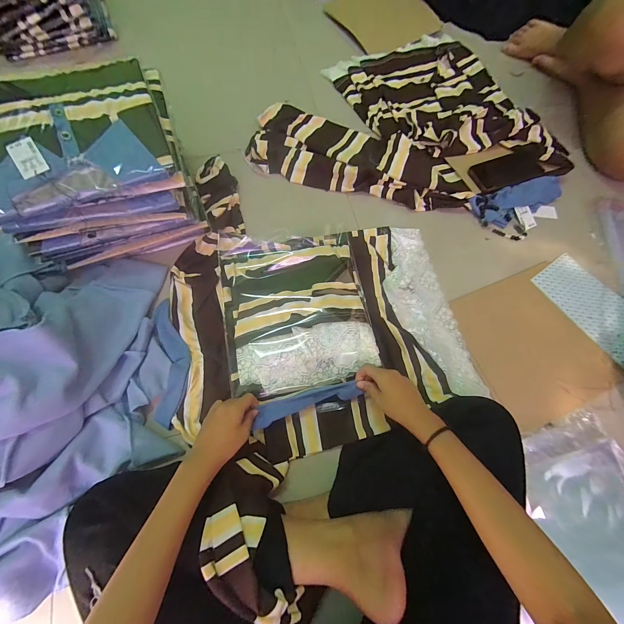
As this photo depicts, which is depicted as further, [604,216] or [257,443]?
[604,216]

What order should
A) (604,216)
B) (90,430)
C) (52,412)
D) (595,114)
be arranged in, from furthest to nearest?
(595,114)
(604,216)
(90,430)
(52,412)

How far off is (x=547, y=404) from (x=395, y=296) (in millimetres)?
325

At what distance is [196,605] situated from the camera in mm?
333

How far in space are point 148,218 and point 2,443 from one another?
36.2 cm

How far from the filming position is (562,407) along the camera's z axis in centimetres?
49.5

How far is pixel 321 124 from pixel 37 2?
718 mm

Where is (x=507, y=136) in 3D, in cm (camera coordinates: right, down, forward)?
(45.0, -40.5, 64.1)

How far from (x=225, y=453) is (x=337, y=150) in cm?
65.2

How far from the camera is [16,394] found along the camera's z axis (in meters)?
0.35

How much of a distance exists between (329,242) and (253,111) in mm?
439

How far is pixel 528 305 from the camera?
55.0 centimetres

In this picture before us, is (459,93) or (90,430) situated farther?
(459,93)

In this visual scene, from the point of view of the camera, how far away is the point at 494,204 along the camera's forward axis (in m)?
0.61

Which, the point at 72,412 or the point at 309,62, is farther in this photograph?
the point at 309,62

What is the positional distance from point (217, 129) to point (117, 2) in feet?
1.75

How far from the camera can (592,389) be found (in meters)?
0.51

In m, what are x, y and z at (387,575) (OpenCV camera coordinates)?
(0.086, 0.298, 0.315)

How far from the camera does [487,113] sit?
639 mm

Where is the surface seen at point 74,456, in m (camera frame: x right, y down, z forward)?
(-0.338, 0.206, 0.397)

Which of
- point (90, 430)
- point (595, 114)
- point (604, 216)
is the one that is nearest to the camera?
point (90, 430)

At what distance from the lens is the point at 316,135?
674 mm

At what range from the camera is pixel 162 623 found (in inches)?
12.65
